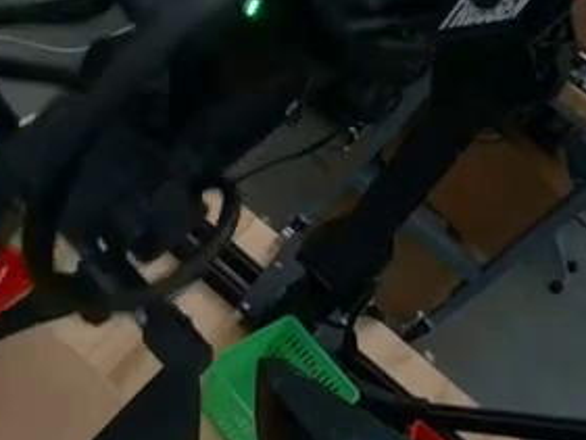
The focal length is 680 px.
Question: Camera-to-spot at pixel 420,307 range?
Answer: 270 centimeters

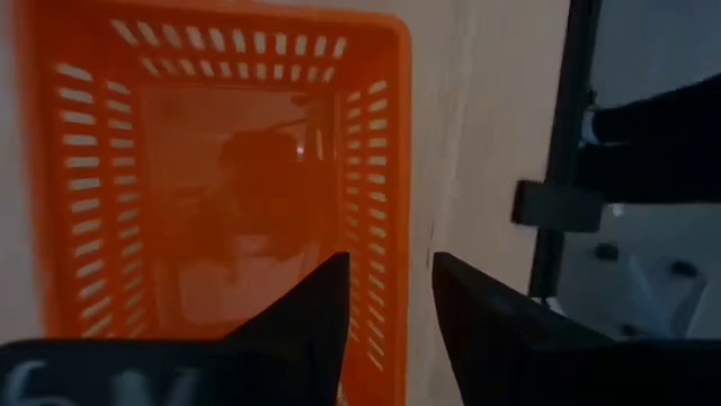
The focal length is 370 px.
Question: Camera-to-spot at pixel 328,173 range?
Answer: 18 centimeters

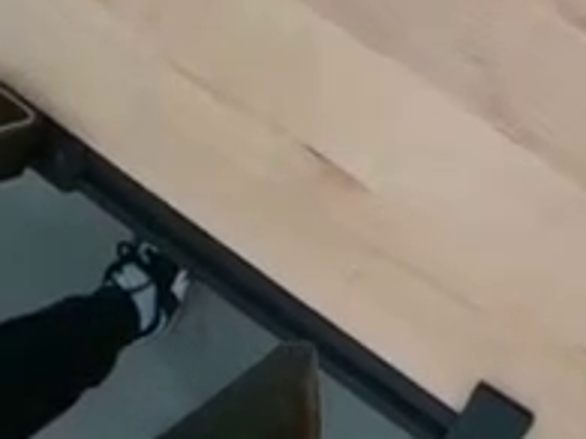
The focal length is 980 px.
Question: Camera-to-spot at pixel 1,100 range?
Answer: 42 centimeters

